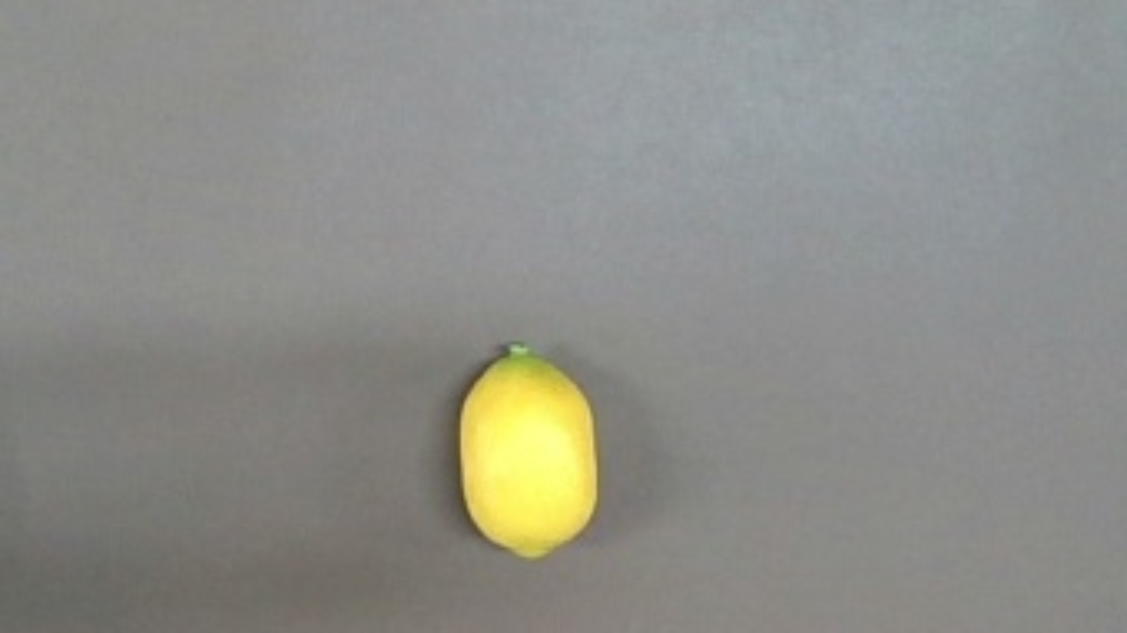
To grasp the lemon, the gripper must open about 0.057 m.
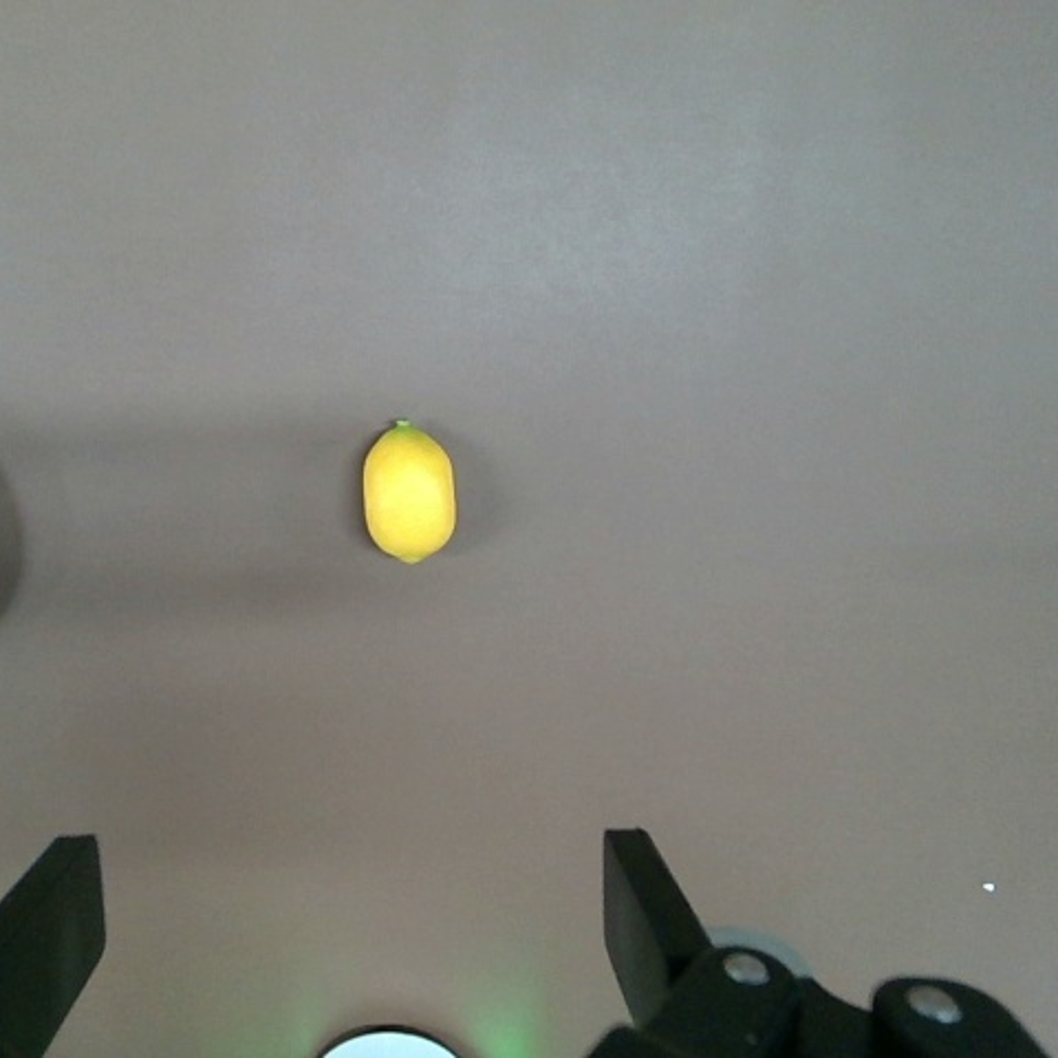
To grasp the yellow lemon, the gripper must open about 0.056 m.
